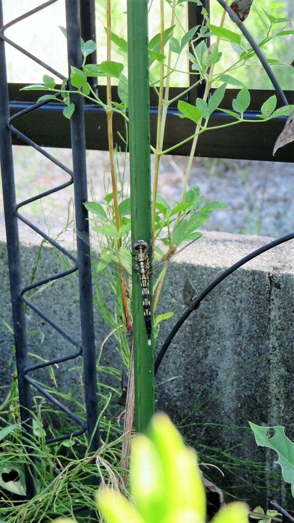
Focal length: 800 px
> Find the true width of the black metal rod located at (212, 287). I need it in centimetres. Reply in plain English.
Roughly 0.3 centimeters.
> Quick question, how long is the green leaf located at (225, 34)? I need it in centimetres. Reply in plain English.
Around 1.7 centimeters, longest side.
